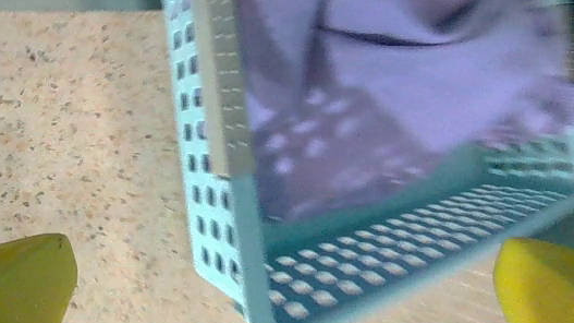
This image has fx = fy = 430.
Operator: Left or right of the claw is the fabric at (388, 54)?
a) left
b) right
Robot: b) right
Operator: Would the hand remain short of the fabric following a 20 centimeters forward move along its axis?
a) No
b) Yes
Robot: a) No
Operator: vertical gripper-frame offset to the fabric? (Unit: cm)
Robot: Up by 0.9 centimeters.
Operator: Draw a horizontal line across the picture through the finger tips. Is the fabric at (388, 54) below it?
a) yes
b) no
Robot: b) no
